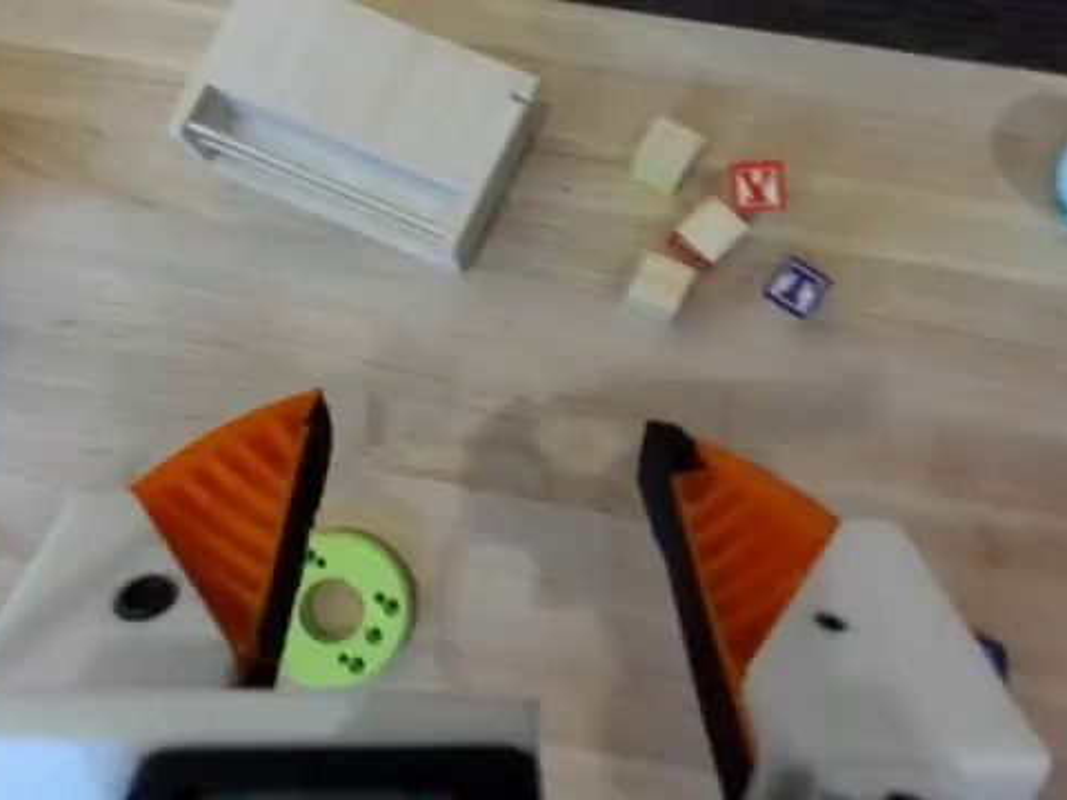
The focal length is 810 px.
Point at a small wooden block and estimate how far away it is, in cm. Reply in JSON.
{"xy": [756, 187], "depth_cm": 46.4}
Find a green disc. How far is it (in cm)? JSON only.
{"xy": [341, 612], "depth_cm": 47.3}
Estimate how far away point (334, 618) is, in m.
0.472
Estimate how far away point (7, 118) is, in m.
0.530
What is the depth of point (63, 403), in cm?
50.6
